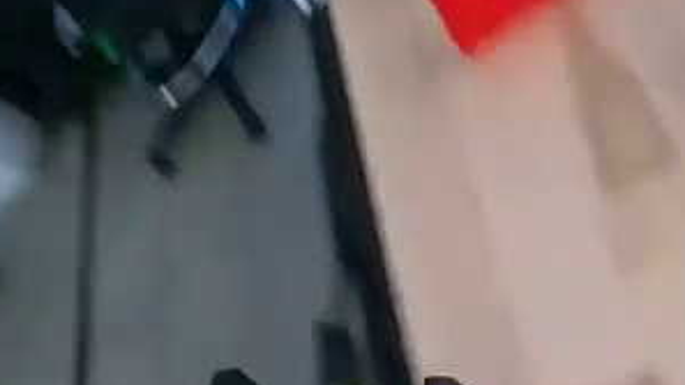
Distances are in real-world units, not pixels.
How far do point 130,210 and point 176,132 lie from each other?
10.86 inches

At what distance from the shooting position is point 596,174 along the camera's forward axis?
30.0cm

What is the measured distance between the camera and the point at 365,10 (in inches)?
17.99

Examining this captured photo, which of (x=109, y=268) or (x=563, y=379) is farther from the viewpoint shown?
(x=109, y=268)

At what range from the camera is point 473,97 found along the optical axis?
365 mm

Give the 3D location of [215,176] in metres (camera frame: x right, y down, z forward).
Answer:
(-0.341, -0.039, 2.058)

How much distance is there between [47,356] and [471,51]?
7.188ft

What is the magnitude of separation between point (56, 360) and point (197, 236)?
646 mm

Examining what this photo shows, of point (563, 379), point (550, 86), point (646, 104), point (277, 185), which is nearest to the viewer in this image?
point (563, 379)

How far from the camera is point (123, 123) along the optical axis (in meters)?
2.592

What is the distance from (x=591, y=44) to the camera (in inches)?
13.09

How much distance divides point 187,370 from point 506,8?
158.4 cm

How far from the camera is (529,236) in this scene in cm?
30.8

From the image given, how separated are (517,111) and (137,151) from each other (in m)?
2.213

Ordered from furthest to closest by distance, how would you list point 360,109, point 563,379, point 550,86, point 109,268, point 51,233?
point 51,233
point 109,268
point 360,109
point 550,86
point 563,379

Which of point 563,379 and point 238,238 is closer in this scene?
point 563,379

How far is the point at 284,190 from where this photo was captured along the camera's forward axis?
71.97 inches

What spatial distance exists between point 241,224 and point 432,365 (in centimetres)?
160.1

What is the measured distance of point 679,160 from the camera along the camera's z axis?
0.280m

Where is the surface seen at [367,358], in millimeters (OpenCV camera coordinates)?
(12, 75, 331)

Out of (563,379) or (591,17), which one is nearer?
(563,379)

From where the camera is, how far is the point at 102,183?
250.1 centimetres

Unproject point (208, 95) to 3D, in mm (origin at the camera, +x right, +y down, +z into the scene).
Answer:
(-394, -282, 2279)
